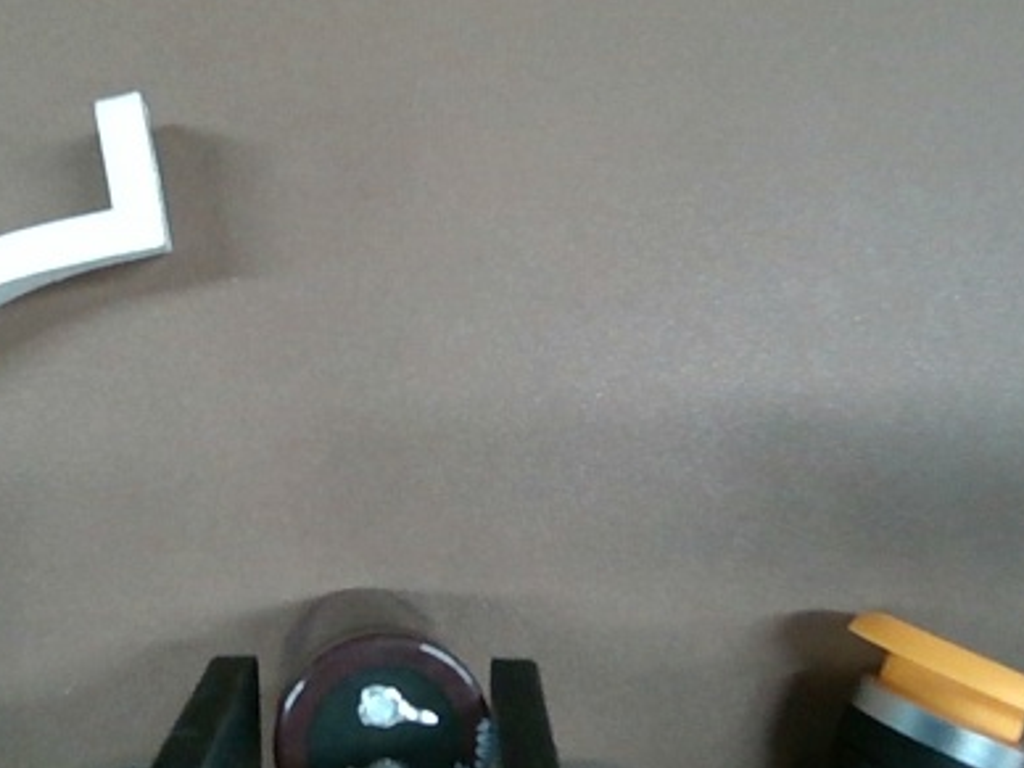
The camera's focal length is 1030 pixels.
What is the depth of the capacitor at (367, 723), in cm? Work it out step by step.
Real size ≈ 2.9 cm
Endpoints: (275, 723), (489, 723)
Apparent size = 489 - 275 = 214 px
Depth = focal length · real size / apparent size = 1030 · 2.9 / 214 = 14.0 cm
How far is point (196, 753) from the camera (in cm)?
13.0
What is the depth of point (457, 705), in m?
0.14
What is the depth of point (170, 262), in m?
0.18
